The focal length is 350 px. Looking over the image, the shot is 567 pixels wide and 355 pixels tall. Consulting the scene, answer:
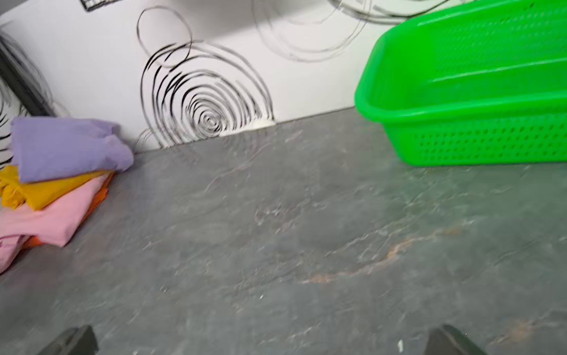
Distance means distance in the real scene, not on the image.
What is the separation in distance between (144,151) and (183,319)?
491mm

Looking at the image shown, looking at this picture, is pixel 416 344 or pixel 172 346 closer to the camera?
pixel 416 344

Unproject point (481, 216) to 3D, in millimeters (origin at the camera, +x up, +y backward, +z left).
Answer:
(-33, -360, -194)

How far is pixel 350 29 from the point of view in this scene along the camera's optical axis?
0.571 meters

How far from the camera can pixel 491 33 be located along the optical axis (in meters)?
0.496

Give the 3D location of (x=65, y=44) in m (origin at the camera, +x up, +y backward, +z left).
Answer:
(0.276, -0.720, 0.486)

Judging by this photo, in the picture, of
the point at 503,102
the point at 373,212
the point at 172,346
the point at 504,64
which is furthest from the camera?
the point at 504,64

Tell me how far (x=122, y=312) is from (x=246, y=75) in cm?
43.3

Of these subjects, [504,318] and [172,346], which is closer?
[504,318]

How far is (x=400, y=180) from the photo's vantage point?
43.3 centimetres

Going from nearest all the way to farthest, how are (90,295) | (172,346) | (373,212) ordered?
(172,346)
(373,212)
(90,295)

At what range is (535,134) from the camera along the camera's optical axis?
0.345m

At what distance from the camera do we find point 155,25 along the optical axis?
2.120 feet

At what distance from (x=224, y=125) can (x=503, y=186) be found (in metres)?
0.526

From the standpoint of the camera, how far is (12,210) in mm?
622

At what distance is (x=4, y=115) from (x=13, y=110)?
24mm

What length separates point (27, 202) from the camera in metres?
0.589

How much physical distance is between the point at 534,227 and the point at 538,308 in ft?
0.251

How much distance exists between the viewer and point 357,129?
21.52 inches

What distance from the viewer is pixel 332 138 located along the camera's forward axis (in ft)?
1.810

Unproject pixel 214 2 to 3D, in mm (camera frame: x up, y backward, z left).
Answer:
(295, -596, 126)

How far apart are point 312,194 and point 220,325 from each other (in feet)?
0.622

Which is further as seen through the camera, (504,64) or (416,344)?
(504,64)
